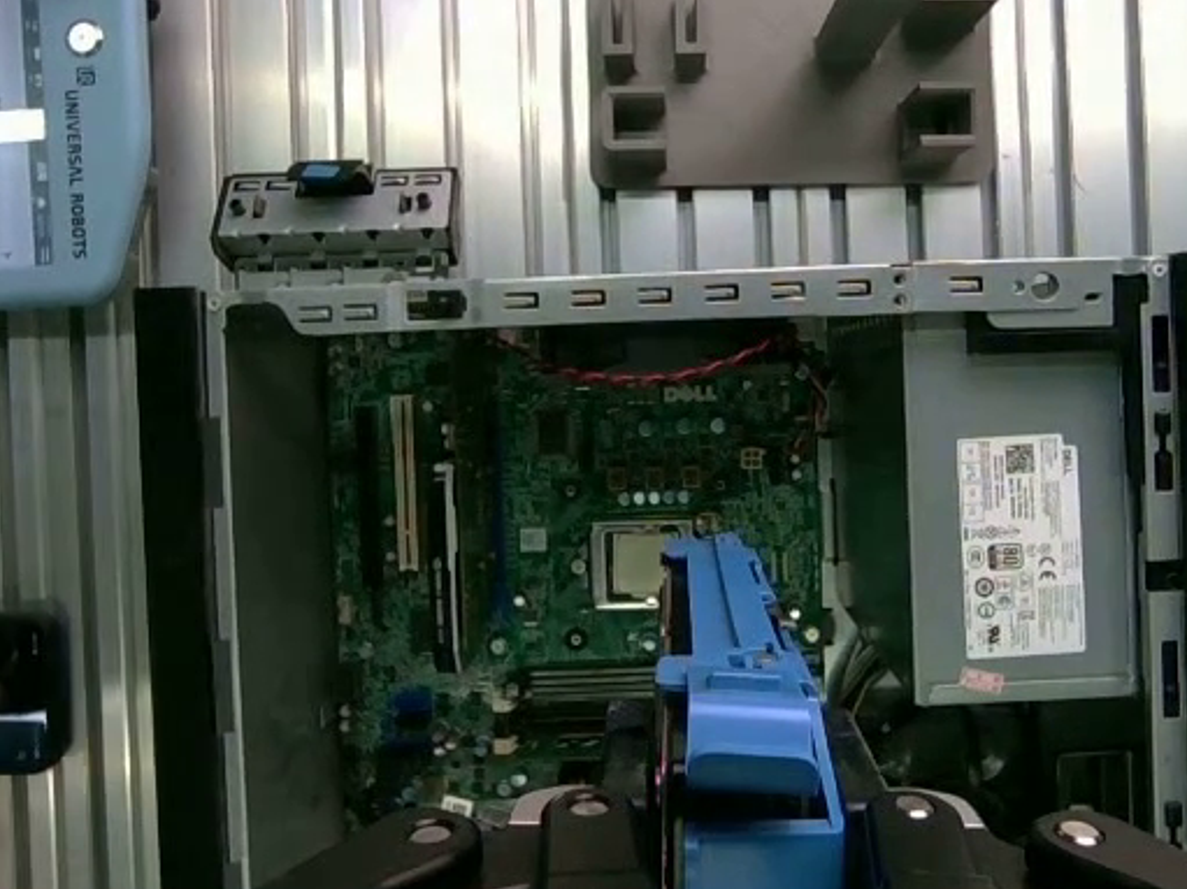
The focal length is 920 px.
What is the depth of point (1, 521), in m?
0.470
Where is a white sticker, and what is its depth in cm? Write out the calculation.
Location: (1016, 481)
Opposite edges: (1016, 436), (1026, 656)
Apparent size = √((1026 − 1016)² + (656 − 436)²) = 220 px
Actual size ≈ 7.7 cm
Depth = focal length × actual size ÷ apparent size = 920 × 7.7 ÷ 220 = 32.2 cm
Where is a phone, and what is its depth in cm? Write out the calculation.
Location: (5, 713)
Opposite edges: (3, 609), (3, 774)
Apparent size = 774 − 609 = 165 px
Actual size ≈ 8.3 cm
Depth = focal length × actual size ÷ apparent size = 920 × 8.3 ÷ 165 = 46.3 cm
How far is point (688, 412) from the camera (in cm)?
45.8
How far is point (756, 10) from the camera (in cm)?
46.6
